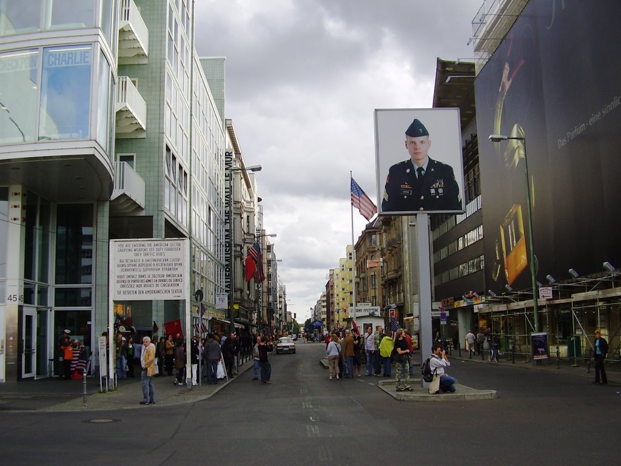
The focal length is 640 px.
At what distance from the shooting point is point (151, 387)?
1627 cm

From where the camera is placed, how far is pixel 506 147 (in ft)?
131

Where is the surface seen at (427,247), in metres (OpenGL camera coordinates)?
(3.31, -0.40, -18.27)

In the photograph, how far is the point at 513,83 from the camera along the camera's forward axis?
3769 cm

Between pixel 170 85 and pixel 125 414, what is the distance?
20.8m

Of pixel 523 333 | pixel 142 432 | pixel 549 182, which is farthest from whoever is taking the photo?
pixel 523 333

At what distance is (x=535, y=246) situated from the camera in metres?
36.0

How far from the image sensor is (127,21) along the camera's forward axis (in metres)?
26.1

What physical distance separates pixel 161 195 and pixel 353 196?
12.2m

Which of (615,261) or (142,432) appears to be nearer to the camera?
(142,432)

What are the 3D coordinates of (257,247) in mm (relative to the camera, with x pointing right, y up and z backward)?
(-5017, -1405, -60875)

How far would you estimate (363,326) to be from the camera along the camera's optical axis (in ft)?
131

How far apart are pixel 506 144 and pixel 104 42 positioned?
26.6 meters

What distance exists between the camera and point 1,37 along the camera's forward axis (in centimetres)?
2041

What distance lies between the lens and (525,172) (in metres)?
32.6

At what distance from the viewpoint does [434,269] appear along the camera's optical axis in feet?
229

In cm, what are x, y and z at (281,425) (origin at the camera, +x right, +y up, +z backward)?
(-55, -357, -1197)

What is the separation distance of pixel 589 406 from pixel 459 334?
4734cm

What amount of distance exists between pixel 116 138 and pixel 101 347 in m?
13.1

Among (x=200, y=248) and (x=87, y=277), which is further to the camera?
(x=200, y=248)

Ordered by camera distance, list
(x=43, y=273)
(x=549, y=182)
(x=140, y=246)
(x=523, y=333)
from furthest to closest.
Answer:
(x=523, y=333) > (x=549, y=182) > (x=43, y=273) > (x=140, y=246)

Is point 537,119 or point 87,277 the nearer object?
point 87,277

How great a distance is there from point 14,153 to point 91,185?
3853 mm
